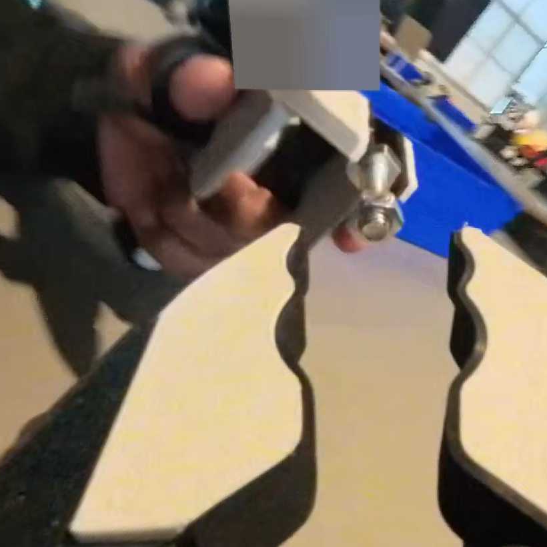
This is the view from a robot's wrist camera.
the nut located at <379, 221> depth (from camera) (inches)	5.3
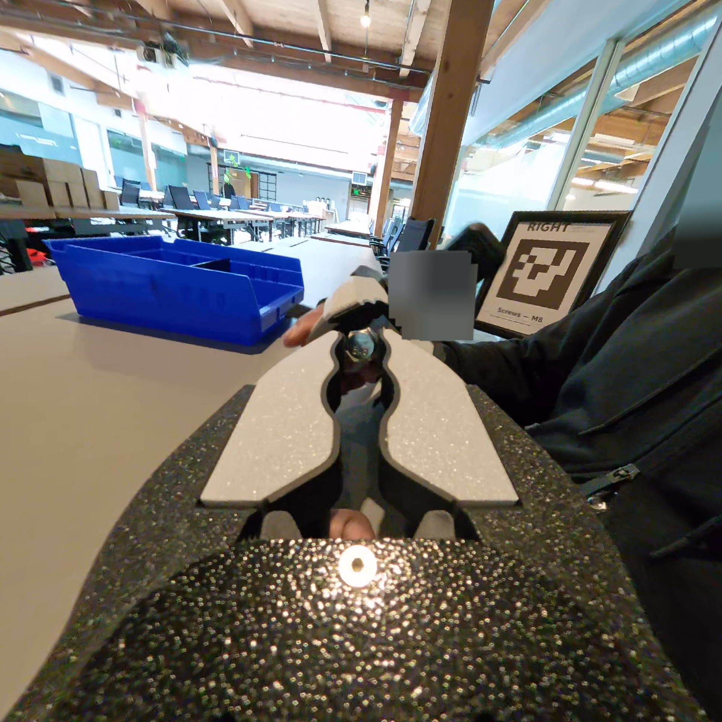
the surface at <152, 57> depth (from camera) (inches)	176.1
